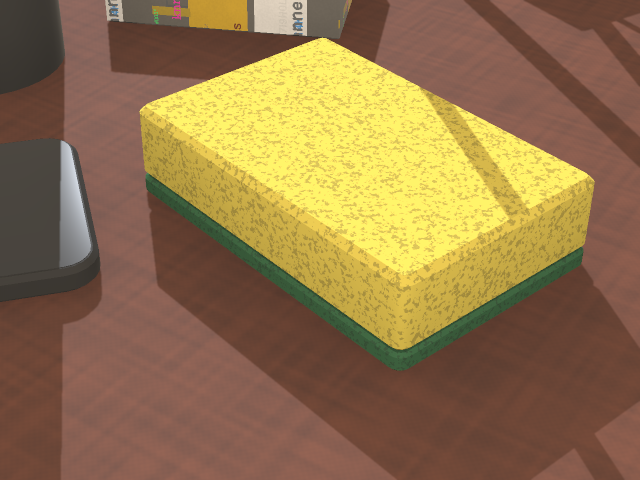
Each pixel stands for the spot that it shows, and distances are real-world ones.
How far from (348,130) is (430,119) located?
2.5 cm

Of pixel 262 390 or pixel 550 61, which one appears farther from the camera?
pixel 550 61

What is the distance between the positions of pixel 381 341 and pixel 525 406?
0.039 m

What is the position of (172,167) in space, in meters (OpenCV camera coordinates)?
(-0.043, -0.021, 0.361)

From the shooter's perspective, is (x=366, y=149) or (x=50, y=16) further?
(x=50, y=16)

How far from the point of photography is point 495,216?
1.042ft

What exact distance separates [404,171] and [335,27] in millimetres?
143

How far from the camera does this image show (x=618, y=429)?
0.297 meters

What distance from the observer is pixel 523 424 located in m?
0.298

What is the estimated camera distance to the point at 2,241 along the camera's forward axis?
344mm

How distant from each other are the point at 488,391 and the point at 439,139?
79mm

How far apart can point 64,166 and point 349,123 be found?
9.0 cm

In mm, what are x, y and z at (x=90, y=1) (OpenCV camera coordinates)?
(-92, -95, 493)

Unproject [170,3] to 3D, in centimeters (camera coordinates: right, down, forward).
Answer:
(-5.7, -9.0, 46.9)

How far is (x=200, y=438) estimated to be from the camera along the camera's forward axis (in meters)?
0.293

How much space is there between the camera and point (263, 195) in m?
0.328

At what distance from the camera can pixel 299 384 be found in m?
0.309

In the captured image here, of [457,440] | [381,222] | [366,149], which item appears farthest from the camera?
[366,149]

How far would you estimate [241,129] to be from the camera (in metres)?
0.353

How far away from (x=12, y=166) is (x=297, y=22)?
0.449 ft

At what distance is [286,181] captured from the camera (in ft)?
1.084

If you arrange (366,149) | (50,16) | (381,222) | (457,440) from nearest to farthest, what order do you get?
(457,440)
(381,222)
(366,149)
(50,16)
